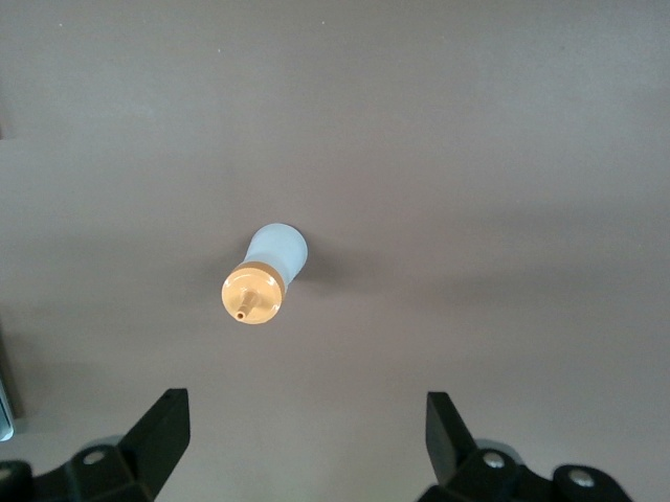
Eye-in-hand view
[INFO] the spot at (x=164, y=319) depth (from camera): 532 mm
[INFO] the spot at (x=475, y=146) camera distance: 465 mm
[INFO] farther from viewpoint the spot at (x=306, y=73) vs the spot at (x=371, y=394): the spot at (x=371, y=394)
[INFO] lens-to-spot at (x=159, y=247) distance: 506 mm
[INFO] viewer distance to the spot at (x=229, y=36): 441 mm
[INFO] depth reading for the spot at (x=440, y=202): 482 mm
